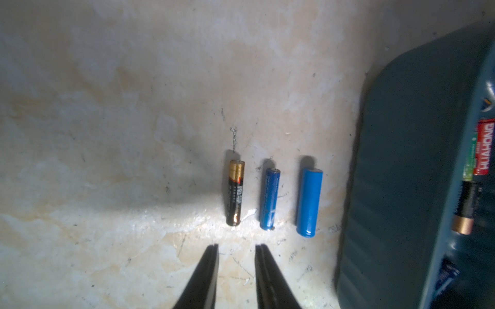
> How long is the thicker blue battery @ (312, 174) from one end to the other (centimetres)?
4.9 cm
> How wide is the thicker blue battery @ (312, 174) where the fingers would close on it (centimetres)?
1.3 cm
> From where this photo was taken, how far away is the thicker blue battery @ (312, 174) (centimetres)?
12.4 cm
